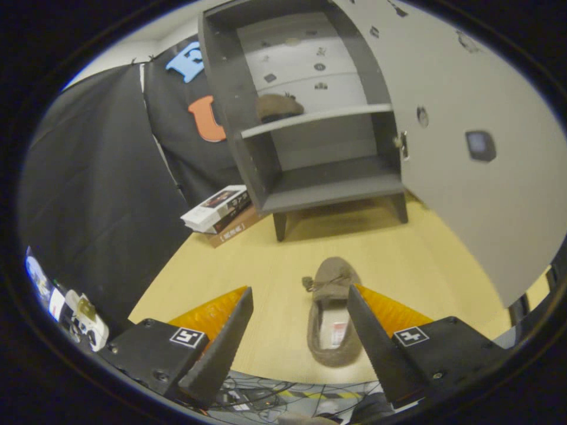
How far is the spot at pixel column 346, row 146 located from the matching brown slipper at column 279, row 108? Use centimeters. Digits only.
34.3
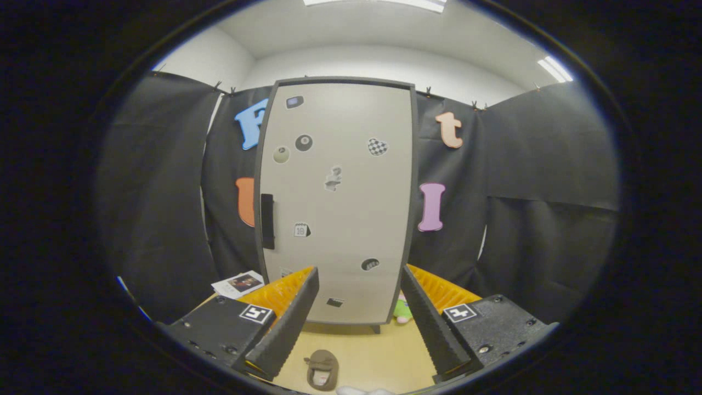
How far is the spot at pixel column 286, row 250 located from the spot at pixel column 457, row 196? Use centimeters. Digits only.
101.2
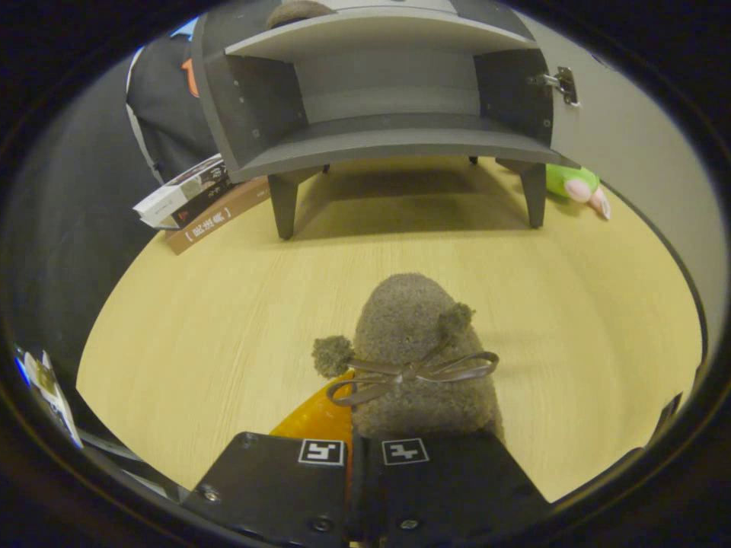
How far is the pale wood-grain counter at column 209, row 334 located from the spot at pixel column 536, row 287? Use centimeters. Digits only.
36.2
